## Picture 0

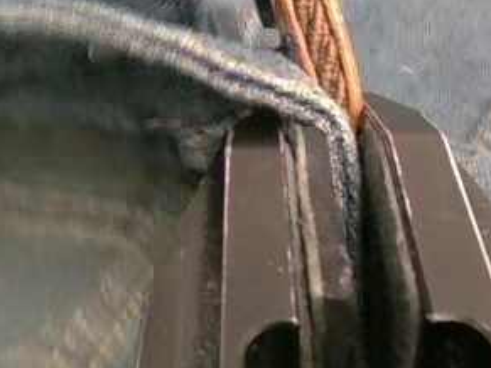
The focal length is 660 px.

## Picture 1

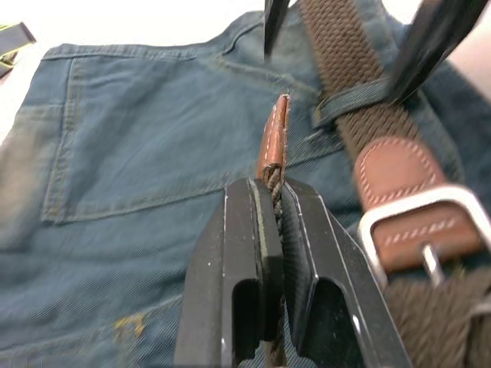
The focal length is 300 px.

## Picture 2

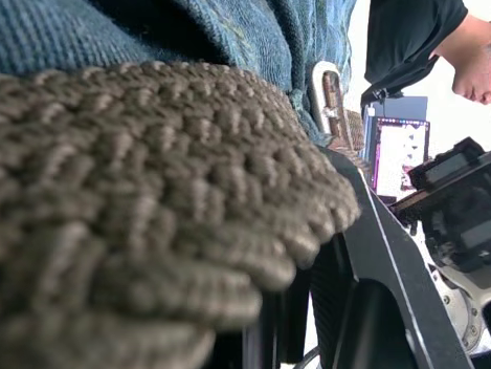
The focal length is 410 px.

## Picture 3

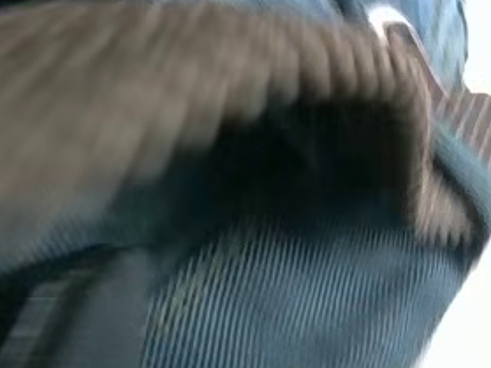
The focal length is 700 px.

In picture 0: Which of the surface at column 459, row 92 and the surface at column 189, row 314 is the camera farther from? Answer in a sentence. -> That's the surface at column 459, row 92.
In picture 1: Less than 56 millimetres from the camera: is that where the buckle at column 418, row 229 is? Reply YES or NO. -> NO
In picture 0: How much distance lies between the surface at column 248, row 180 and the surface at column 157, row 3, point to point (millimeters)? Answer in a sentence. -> The distance is about 40 millimetres.
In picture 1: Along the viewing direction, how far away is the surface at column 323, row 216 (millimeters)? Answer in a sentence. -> It's about 68 millimetres away.
